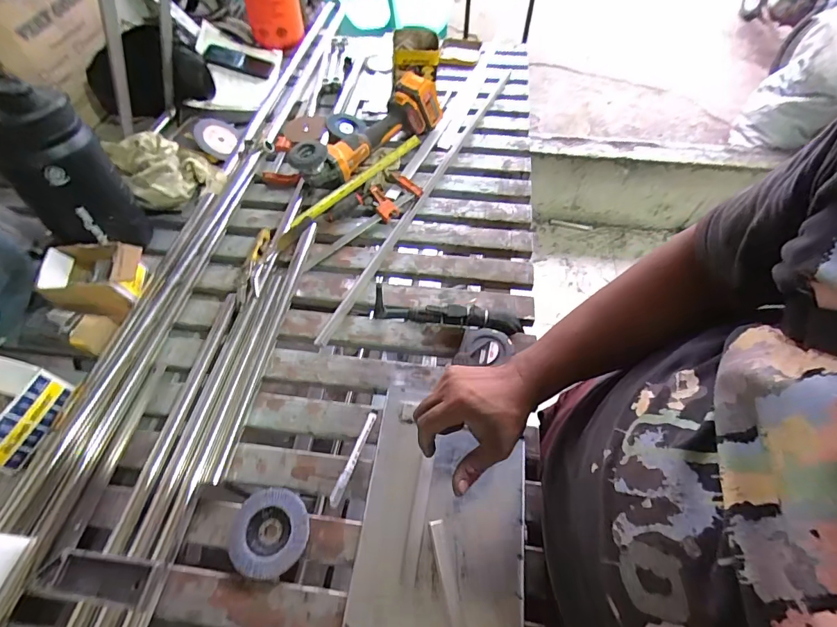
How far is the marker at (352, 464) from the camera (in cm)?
56.2
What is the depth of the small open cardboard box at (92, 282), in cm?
68.4
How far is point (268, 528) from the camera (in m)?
0.50
